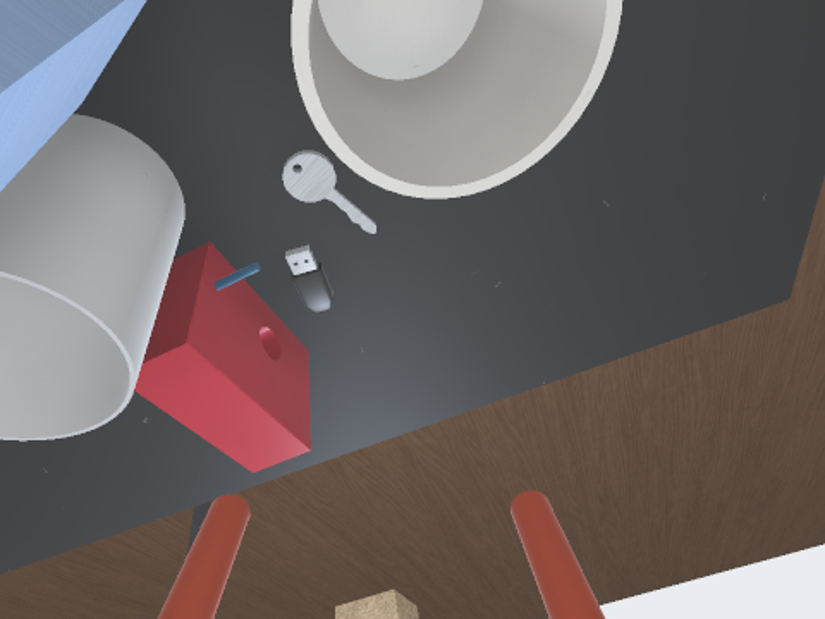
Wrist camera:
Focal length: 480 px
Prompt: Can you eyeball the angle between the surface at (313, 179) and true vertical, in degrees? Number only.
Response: 90

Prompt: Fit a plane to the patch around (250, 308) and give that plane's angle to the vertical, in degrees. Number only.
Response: 0

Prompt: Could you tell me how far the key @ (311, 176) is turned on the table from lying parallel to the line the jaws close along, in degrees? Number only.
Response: 56

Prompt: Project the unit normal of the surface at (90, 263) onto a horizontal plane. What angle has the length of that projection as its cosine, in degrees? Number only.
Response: 1

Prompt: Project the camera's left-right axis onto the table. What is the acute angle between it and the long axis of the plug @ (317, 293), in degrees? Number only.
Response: 79

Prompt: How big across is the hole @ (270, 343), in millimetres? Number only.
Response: 18

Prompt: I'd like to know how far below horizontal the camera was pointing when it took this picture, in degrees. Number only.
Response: 47

